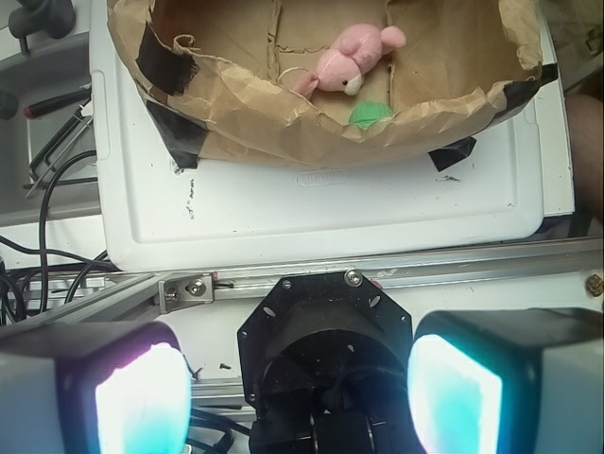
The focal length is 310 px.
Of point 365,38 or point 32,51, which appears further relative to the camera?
point 32,51

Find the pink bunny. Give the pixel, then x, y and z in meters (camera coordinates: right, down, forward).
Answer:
(347, 60), at (0.048, -0.137, 0.244)

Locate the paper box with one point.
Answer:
(285,132)

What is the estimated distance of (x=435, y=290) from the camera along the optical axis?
277 millimetres

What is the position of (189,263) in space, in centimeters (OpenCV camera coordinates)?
(-8.8, 2.9, 28.1)

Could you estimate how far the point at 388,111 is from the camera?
0.836ft

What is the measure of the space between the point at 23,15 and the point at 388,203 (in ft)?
1.397

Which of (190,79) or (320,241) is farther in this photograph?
(320,241)

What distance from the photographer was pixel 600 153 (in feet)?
1.155

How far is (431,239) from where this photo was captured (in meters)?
0.273

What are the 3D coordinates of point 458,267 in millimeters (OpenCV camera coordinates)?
(153, 32, 274)

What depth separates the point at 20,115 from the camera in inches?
14.62

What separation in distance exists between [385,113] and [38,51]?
38.9 cm

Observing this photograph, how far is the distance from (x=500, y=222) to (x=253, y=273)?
22.7cm

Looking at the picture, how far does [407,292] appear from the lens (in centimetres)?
27.7

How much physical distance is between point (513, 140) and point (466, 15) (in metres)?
0.119

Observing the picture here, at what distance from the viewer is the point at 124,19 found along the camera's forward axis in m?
0.164

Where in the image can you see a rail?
[379,275]

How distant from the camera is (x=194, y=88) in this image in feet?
0.523
